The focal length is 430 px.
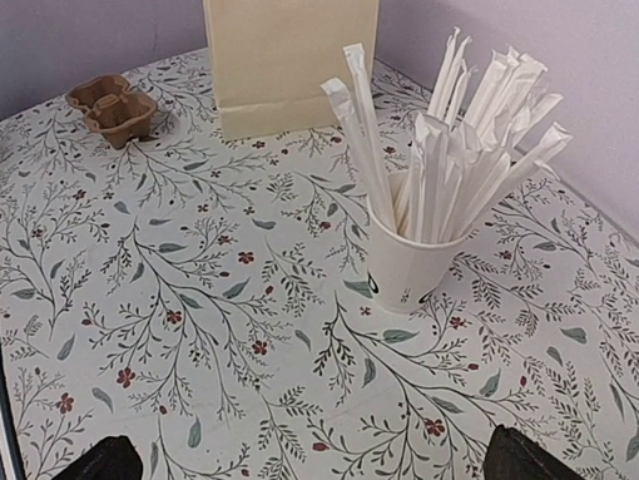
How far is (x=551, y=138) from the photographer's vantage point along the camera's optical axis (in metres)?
0.216

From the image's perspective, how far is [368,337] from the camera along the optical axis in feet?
1.217

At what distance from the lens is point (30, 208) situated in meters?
0.473

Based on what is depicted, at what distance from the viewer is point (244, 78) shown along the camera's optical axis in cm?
48.8

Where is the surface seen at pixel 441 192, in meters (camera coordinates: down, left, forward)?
(-0.028, -0.071, 0.241)

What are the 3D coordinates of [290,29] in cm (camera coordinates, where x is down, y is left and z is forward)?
(-24.8, 3.3, 46.2)

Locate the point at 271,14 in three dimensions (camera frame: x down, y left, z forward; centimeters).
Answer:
(-25.8, 5.3, 44.0)

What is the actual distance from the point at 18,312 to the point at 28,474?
6.95 inches

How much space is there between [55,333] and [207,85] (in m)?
0.489

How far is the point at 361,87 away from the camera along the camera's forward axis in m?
0.301

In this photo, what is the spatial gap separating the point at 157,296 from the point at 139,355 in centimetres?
6.5

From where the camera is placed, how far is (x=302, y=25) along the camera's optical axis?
464 mm

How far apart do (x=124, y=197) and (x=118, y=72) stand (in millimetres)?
467

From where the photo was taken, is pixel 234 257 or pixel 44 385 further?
pixel 234 257

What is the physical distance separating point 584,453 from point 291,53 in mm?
525

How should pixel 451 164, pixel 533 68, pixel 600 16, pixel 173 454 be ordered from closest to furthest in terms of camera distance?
pixel 451 164 < pixel 533 68 < pixel 173 454 < pixel 600 16

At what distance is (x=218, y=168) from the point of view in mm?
527

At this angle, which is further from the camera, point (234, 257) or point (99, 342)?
point (234, 257)

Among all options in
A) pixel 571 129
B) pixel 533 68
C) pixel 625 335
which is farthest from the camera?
pixel 571 129

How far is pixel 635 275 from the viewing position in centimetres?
42.4

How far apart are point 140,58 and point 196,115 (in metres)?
0.331

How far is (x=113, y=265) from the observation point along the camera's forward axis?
416 mm

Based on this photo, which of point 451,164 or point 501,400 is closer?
point 451,164
